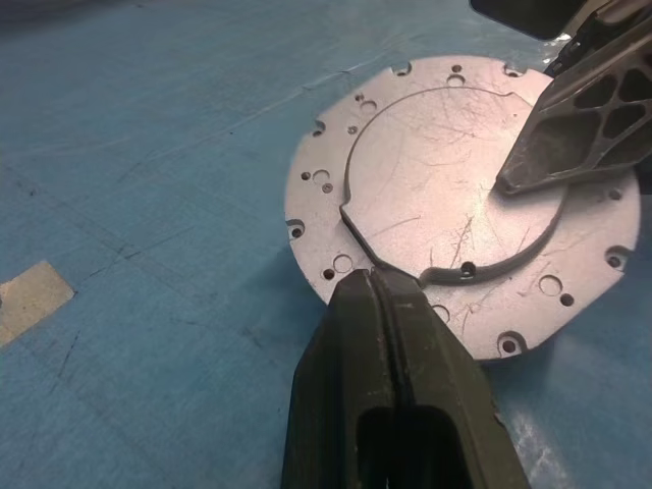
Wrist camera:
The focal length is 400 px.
Question: Compared with pixel (614, 95), is pixel (249, 125) farther from the camera? Answer in JSON.
Answer: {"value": true}

Question: Say whether the lid at (448, 195) is located less than 7cm from the camera that shot this. Answer in JSON.
Answer: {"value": false}

Question: What is the distance between the camera and pixel (411, 470)? [cm] Answer in JSON.
Answer: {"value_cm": 5.9}

Question: What distance is pixel (120, 315) from the camera at? [cm] Answer in JSON.
Answer: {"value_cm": 13.1}

Question: Distance of pixel (451, 264) from the lens? [cm] Answer in JSON.
Answer: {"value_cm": 9.8}

Question: how far apart the lid at (448, 195) and pixel (120, 315)
[cm] Answer in JSON.
Answer: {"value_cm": 11.0}

Question: Work out how far pixel (292, 230) is from the camera's viewpoint. [cm] Answer in JSON.
Answer: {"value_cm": 11.5}

